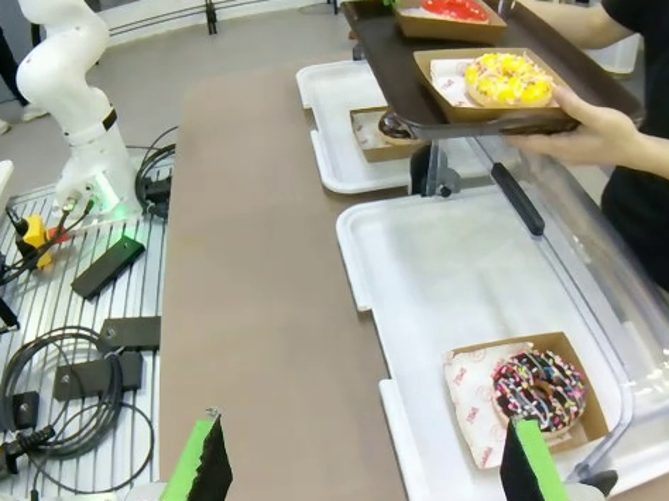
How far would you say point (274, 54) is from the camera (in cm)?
329.0

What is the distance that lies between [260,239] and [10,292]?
58.5 cm

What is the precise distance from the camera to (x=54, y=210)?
1.00 m

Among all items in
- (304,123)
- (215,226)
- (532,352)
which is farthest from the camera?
(304,123)

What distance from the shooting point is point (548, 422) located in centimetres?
43.2

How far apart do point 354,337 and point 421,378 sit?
3.67 inches

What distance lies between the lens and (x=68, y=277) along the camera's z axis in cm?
90.3

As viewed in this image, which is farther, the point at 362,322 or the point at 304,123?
the point at 304,123

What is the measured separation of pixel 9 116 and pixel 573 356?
13.506ft

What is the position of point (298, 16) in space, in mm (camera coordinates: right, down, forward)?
(-294, -1913, 3880)

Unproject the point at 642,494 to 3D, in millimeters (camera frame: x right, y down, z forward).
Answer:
(307, 236, 401)

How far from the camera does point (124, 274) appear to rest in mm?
894

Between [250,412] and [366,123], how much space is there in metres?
0.56

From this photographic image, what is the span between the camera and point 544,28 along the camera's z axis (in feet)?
2.15

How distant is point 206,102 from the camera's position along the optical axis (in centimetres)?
104.5

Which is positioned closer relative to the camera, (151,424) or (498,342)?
(498,342)

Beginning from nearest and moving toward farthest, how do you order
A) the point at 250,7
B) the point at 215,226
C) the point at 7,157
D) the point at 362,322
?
1. the point at 362,322
2. the point at 215,226
3. the point at 7,157
4. the point at 250,7

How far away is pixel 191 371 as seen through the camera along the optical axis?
55.6cm

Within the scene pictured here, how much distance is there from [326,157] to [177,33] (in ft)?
12.51

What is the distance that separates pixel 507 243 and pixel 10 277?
2.939 feet

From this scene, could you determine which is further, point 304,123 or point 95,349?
point 304,123

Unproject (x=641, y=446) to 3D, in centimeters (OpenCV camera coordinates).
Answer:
(27.2, 16.8, 37.1)

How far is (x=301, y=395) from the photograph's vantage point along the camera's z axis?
1.724 feet
